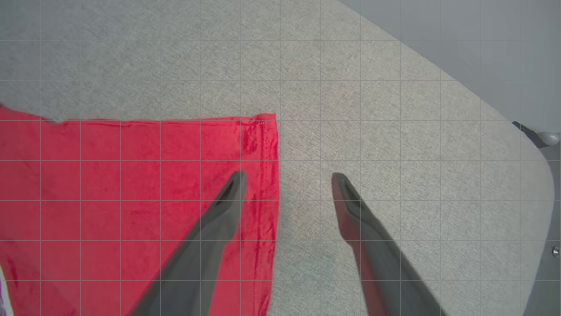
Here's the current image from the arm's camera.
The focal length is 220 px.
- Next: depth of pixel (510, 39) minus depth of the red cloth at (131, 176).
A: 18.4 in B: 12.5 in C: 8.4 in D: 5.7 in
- D
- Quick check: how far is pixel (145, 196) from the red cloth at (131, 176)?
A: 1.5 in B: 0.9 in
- B
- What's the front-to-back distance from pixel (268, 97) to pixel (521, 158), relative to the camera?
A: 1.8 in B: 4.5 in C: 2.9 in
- A
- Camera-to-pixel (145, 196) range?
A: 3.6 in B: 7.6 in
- B
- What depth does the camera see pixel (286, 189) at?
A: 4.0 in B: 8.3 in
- B
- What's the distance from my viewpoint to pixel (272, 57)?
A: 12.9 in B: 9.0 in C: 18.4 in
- B
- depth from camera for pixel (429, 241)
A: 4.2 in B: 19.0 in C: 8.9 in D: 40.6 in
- C
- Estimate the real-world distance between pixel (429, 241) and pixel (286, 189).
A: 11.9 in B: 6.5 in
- B
